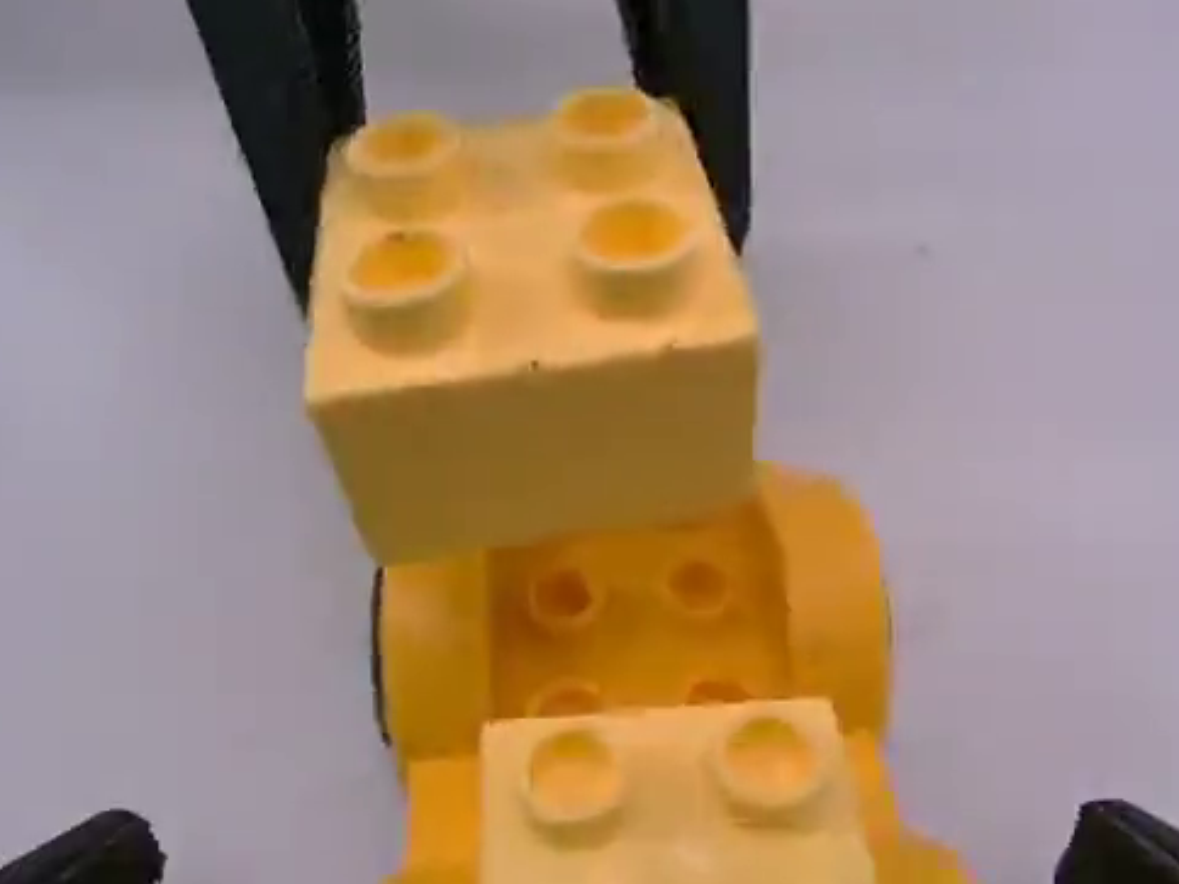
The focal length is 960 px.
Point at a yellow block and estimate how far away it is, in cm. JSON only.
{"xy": [534, 359], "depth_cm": 6.6}
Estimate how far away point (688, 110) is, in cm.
8.6
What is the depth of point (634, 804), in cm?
7.6
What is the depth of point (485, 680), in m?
0.105
